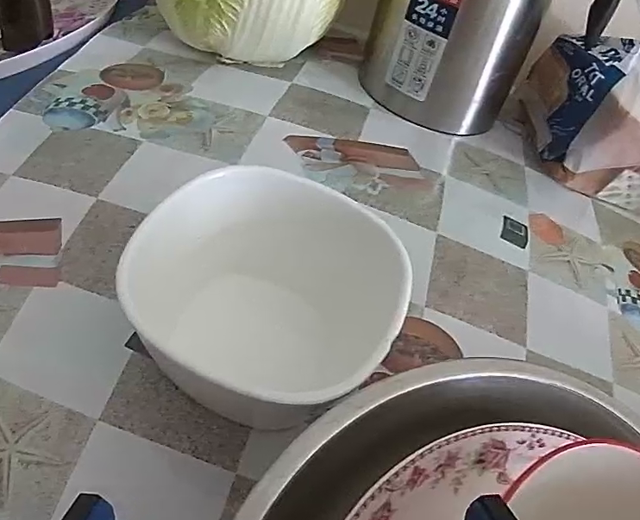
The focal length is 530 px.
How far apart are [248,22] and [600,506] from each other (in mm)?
366

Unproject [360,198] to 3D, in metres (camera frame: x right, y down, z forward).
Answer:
(0.026, -0.039, 0.334)

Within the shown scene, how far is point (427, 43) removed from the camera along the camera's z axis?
36.7 centimetres

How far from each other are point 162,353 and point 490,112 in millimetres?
347

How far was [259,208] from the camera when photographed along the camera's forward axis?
24.8 cm

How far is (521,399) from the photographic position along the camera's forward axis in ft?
0.64

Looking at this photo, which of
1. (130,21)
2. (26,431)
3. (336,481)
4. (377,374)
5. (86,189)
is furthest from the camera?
(130,21)

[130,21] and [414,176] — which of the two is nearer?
[414,176]

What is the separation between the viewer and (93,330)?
0.24m

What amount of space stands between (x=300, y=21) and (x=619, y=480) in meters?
0.36

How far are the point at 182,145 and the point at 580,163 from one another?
292 mm

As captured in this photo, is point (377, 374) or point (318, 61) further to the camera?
point (318, 61)

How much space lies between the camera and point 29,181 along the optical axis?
29.5cm

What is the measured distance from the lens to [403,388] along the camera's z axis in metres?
0.18

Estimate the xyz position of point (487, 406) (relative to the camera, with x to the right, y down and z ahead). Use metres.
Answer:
(0.065, 0.054, 0.191)

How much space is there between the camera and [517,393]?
0.640ft

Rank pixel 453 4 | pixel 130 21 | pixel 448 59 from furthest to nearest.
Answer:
pixel 130 21 > pixel 448 59 > pixel 453 4

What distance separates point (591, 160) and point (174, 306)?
1.052 feet

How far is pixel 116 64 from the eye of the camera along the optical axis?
391 mm

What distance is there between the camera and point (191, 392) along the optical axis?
21.2 cm

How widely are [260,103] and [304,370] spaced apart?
0.22 meters

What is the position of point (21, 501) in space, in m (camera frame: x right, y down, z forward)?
(-0.125, 0.097, 0.179)

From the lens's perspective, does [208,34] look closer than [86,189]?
No
